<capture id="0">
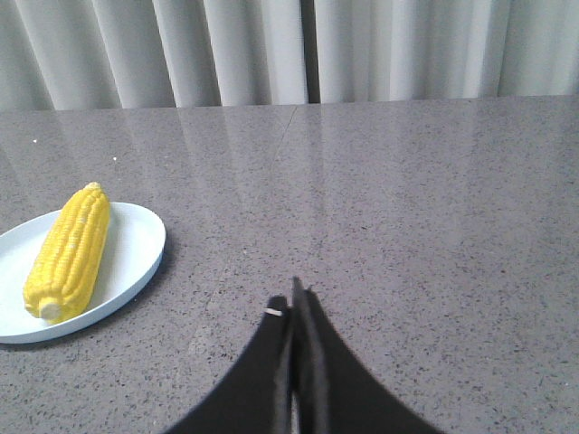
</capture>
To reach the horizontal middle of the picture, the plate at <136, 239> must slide right.
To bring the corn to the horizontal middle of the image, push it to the right.
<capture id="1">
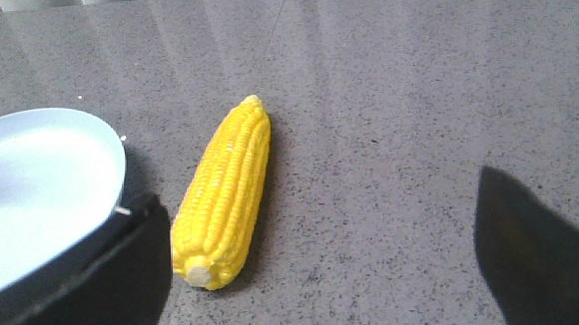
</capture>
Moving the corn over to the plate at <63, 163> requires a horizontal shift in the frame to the left.
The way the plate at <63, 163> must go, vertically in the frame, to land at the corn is down.
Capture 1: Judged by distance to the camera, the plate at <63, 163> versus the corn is farther.
